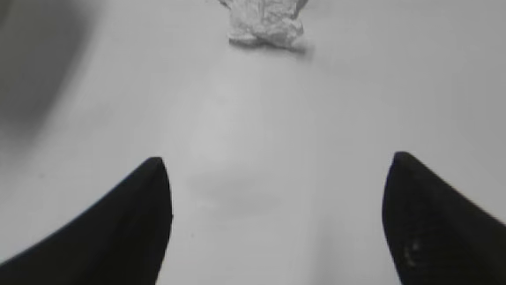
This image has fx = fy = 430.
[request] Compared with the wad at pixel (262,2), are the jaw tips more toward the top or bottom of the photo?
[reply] Bottom.
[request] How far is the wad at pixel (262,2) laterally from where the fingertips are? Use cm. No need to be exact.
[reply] 1 cm left.
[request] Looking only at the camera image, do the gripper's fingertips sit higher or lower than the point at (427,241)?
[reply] Higher.
